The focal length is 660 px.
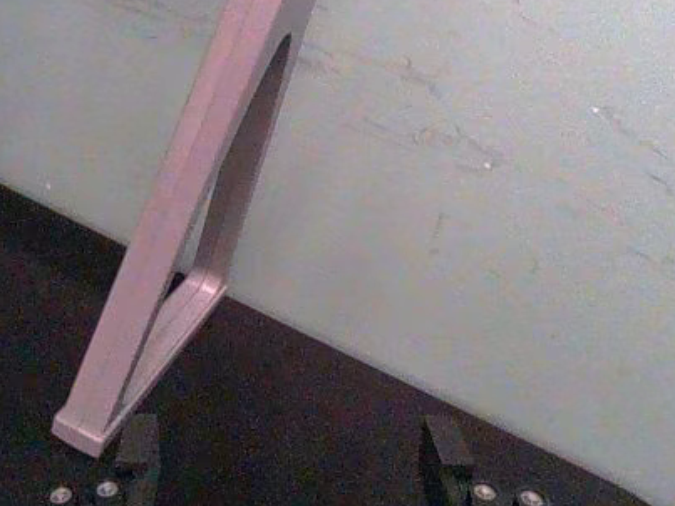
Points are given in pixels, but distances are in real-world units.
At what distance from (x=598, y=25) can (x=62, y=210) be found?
361mm

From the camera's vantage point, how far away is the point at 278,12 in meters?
0.250

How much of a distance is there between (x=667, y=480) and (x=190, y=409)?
12.25 inches

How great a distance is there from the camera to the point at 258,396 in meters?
0.375

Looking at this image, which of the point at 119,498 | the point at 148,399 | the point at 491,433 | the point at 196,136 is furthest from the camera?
the point at 491,433

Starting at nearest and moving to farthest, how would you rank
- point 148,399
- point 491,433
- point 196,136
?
1. point 196,136
2. point 148,399
3. point 491,433

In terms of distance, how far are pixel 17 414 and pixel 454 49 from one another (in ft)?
0.969

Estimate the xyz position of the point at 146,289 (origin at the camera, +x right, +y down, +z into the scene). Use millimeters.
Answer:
(-82, 15, 276)

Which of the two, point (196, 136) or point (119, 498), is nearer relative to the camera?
point (119, 498)

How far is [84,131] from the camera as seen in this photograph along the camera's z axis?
431mm

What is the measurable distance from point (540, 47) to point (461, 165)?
7.6 centimetres

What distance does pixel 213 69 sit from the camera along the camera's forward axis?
0.254 meters

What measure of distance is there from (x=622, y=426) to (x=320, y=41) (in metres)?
0.305

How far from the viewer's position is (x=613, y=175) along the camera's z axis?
38.7 cm

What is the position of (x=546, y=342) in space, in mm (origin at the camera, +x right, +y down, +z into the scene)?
(129, 55, 429)

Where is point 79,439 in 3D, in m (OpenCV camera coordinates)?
(-0.116, 0.084, 0.287)

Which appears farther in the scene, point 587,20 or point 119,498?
point 587,20

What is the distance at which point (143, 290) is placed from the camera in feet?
0.905

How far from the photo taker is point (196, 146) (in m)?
0.262

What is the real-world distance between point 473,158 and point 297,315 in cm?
15.4

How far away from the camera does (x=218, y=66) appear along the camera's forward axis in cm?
25.4

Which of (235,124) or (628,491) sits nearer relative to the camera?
(235,124)

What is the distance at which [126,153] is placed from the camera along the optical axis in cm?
43.3
